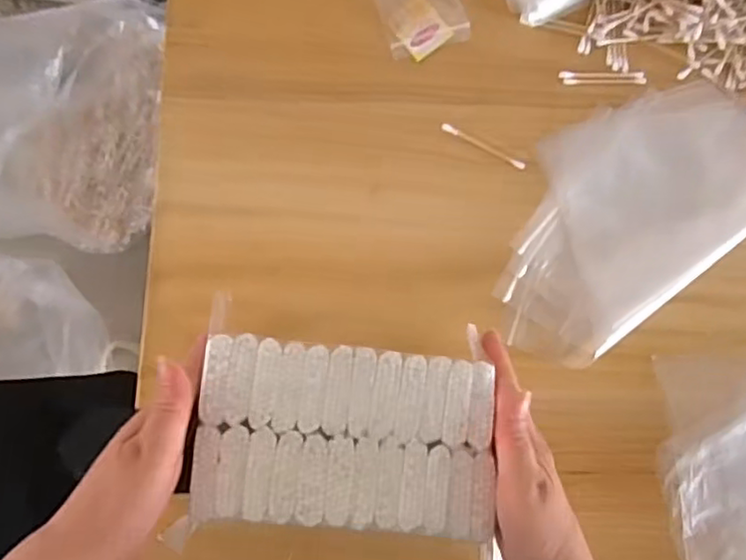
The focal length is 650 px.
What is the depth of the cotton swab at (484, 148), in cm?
52.3
